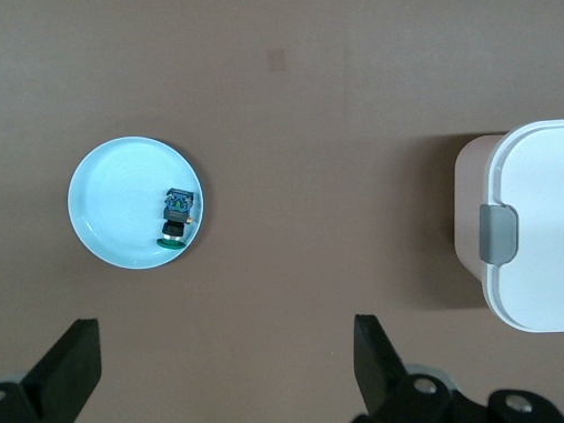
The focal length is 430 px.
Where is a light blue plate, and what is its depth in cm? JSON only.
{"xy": [121, 183], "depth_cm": 60.1}
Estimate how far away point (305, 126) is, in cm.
59.8
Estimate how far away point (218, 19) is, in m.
0.582
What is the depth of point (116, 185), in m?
0.601
